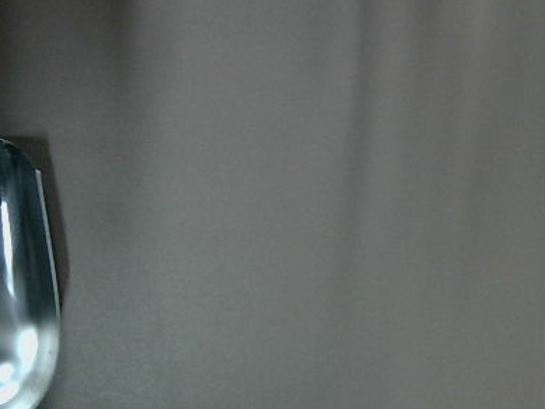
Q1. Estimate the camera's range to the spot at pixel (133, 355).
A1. Close to 35.5 cm.

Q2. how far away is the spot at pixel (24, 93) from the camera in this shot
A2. Roughly 31.9 cm from the viewpoint.

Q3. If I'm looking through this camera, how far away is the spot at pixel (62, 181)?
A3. 33.1 cm from the camera.

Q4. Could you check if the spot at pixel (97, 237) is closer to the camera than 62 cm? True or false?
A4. True

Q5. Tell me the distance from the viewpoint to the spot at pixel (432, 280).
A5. Close to 38.2 cm.

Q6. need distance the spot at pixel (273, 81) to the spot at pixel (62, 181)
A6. Around 12.3 cm, point to point.

